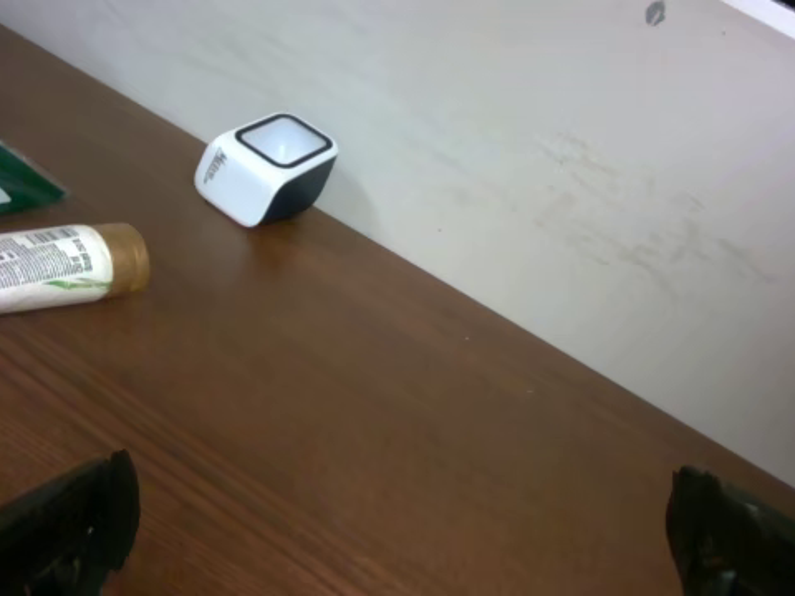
[request] From where this photo was taken, how far away is the tube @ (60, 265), in centimeters? Tell me briefly.
[reply] 30.3cm or so.
[request] Does the tube appear on the right-hand side relative to the gripper? Yes or no?
[reply] no
